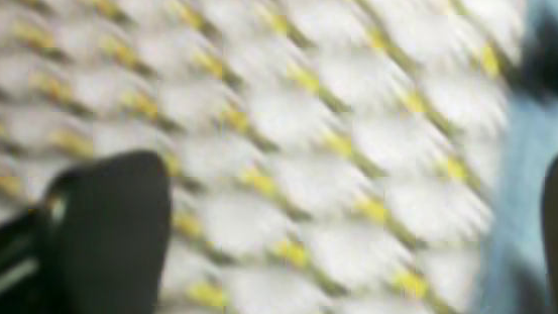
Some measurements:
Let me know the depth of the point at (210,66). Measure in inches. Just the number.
9

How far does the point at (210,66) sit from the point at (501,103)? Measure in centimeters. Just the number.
11

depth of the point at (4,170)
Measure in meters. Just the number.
0.23

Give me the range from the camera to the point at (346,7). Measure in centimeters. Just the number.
21

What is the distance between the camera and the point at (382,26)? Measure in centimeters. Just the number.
21

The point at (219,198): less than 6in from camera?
No

